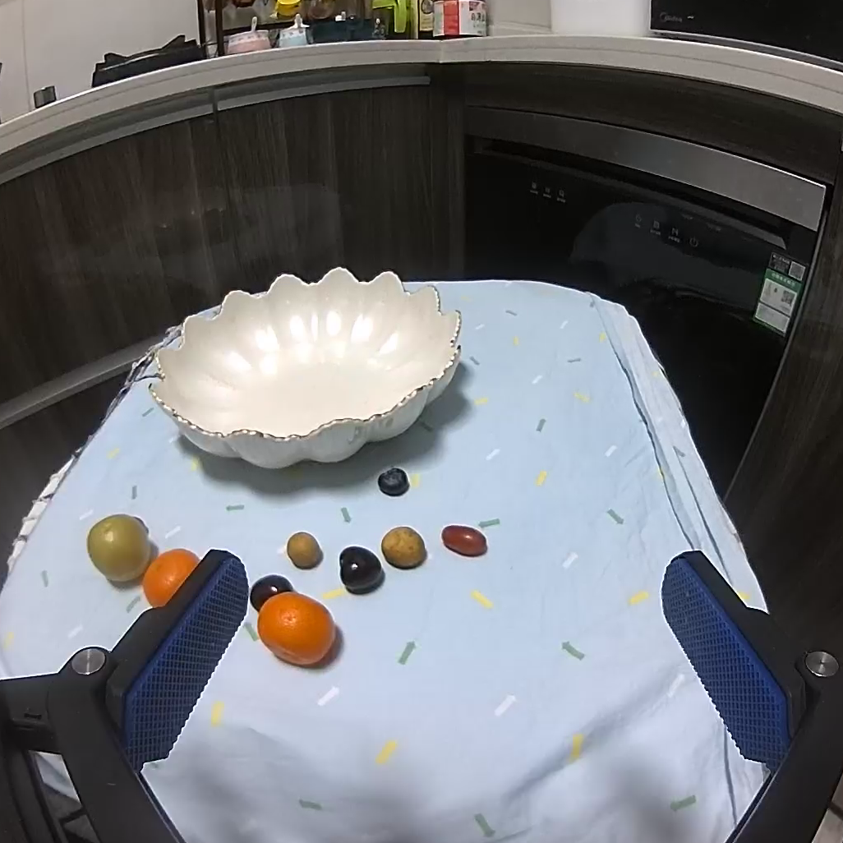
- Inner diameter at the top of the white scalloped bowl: 27.0 centimetres
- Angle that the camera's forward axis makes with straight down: 52°
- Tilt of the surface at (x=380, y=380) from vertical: 87°
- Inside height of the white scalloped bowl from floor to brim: 6.0 centimetres
